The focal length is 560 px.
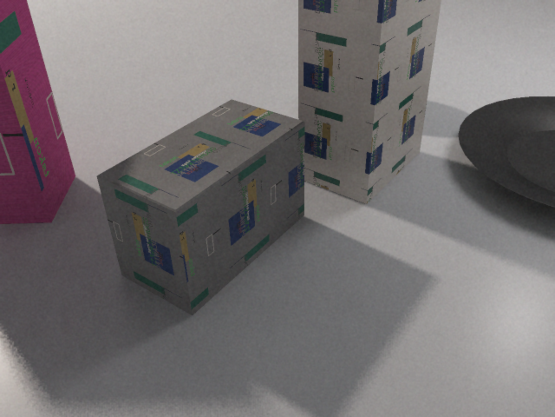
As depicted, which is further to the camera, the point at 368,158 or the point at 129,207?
the point at 368,158

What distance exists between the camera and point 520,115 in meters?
0.507

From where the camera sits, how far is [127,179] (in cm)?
31.4

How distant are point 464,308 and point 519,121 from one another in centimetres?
24.3

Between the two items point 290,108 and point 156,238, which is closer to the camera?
point 156,238

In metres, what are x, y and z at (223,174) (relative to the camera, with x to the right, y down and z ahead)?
(-0.031, -0.019, 0.316)

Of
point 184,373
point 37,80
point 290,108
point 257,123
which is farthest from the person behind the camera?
point 290,108

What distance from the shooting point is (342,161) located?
1.362ft

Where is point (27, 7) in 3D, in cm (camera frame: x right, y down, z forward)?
(-17.0, -13.6, 38.1)

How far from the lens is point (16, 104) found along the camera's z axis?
0.362m

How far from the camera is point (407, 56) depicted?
390 mm

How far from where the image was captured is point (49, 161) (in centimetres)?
41.2

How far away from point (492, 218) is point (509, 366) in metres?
0.134

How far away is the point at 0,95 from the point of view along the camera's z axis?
35.3 cm

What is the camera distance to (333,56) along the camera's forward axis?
375 millimetres

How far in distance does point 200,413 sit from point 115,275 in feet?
0.402

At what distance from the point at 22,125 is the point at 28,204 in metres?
0.062
